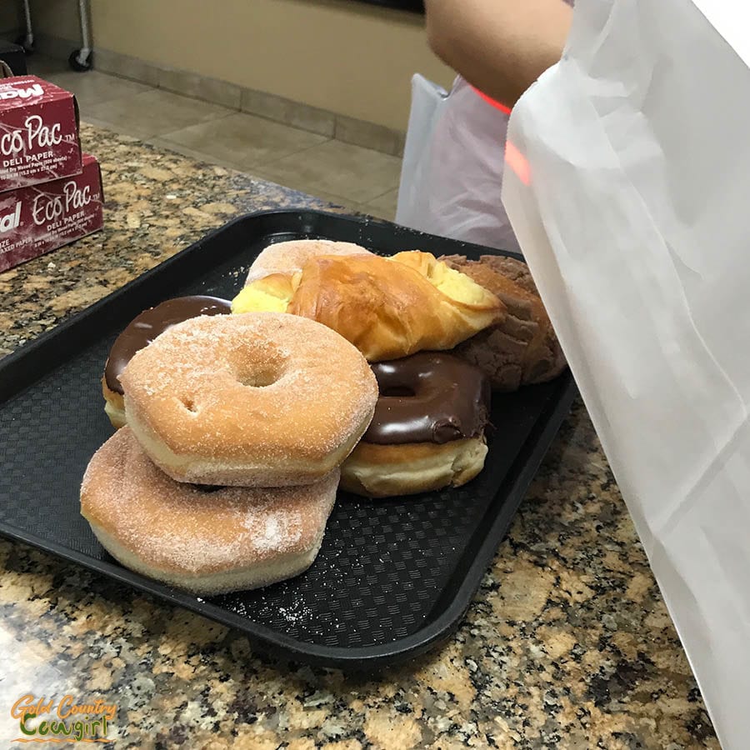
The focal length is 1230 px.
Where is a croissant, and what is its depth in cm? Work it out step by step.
Pixel: (379, 301)
Endpoints: (242, 291), (504, 311)
Span in the image = √((504 - 242)² + (311 - 291)²) = 263 px
Real span ≈ 13.2 cm
Depth = focal length · real span / span in the image = 1230 · 13.2 / 263 = 61.7 cm
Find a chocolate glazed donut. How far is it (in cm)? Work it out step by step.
Pixel: (422, 428)
Endpoints: (368, 495), (470, 365)
Span in the image = √((470 - 368)² + (495 - 365)²) = 165 px
Real span ≈ 7.7 cm
Depth = focal length · real span / span in the image = 1230 · 7.7 / 165 = 57.4 cm
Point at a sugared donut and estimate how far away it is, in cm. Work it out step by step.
Pixel: (247, 400)
Endpoints: (125, 400), (375, 397)
Span in the image = √((375 - 125)² + (400 - 397)²) = 250 px
Real span ≈ 10.6 cm
Depth = focal length · real span / span in the image = 1230 · 10.6 / 250 = 52.2 cm
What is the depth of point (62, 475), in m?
0.56
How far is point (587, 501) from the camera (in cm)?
58.4
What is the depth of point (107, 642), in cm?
48.9
